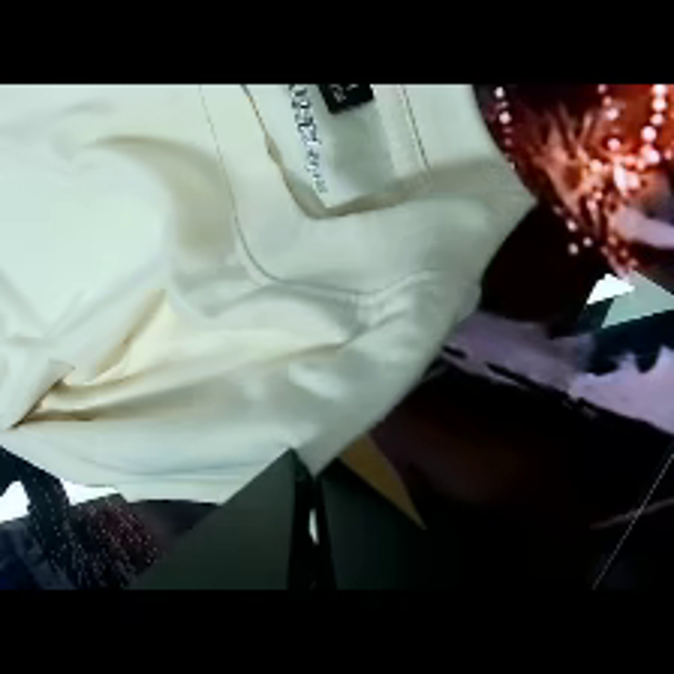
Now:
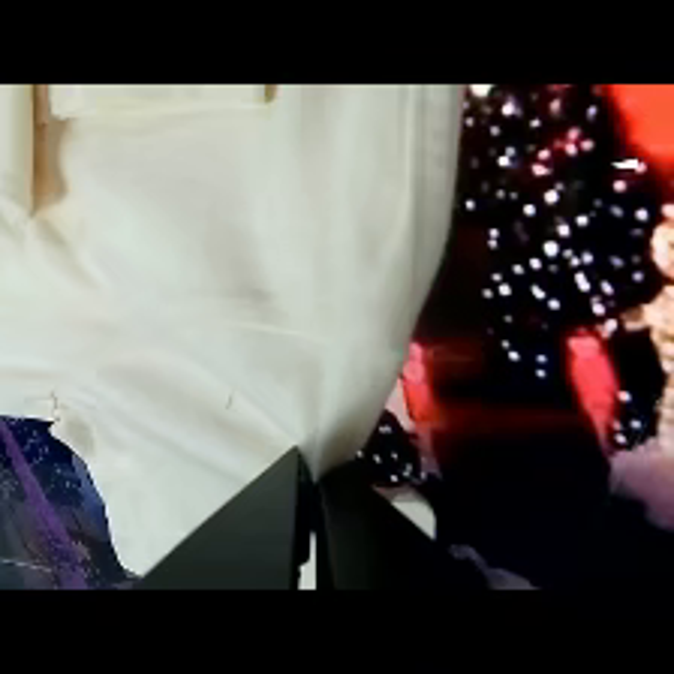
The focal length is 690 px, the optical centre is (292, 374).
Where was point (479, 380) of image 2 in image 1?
moved
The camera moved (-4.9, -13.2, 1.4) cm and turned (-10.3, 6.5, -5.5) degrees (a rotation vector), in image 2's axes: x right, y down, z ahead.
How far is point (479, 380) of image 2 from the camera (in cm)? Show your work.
In image 1: it moved, so can't triangulate
Depth: about 20.1 cm
